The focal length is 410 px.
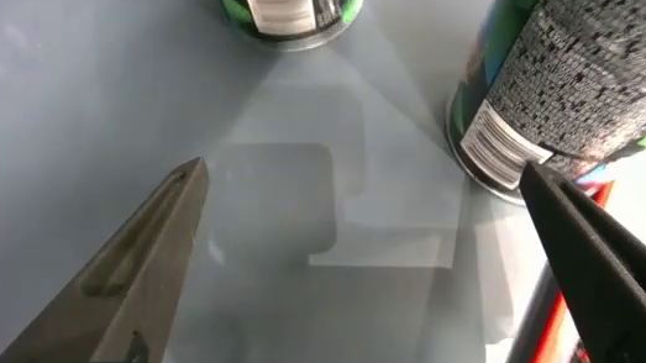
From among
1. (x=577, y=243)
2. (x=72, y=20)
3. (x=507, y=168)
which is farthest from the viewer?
(x=72, y=20)

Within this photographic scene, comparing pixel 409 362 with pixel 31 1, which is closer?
pixel 409 362

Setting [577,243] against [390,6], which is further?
[390,6]

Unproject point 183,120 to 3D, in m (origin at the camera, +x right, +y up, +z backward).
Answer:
(-0.063, 0.027, -0.185)

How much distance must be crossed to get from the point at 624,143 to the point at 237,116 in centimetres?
14.1

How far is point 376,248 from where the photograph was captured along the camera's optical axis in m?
0.15

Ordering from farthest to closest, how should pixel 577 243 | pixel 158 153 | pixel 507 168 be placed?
pixel 158 153, pixel 507 168, pixel 577 243

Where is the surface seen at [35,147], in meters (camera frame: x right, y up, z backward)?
(-0.131, 0.015, -0.189)

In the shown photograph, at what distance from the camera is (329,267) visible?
0.15 meters

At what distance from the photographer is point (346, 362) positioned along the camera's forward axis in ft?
0.47

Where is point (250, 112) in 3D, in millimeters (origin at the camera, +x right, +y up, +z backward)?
(-33, 30, -182)

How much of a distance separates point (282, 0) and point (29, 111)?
0.13 m

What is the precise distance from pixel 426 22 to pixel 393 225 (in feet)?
0.32

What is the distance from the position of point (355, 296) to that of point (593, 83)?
10.1 centimetres

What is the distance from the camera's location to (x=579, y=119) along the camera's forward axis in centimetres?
9.7

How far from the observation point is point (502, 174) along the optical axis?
140mm

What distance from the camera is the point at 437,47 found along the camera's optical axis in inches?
7.16

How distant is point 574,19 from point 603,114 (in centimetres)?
2.5

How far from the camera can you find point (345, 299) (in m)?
0.15

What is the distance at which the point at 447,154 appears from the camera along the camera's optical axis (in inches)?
6.48

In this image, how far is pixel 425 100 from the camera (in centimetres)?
17.4

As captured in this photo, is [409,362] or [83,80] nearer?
[409,362]

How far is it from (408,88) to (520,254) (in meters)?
0.08
